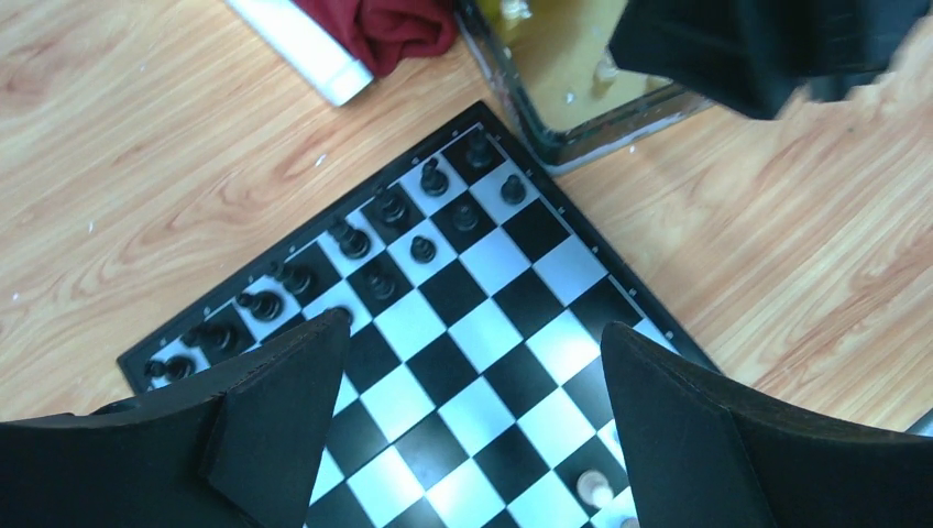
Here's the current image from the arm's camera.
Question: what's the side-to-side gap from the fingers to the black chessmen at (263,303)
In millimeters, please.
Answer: 124 mm left.

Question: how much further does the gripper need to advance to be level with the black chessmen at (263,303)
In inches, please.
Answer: Roughly 3.1 in.

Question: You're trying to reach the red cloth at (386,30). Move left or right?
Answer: Left.

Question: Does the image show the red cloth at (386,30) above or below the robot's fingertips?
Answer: Above.

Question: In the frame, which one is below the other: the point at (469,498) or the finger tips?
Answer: The point at (469,498).

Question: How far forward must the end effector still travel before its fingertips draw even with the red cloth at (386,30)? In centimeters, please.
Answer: Roughly 22.8 cm.

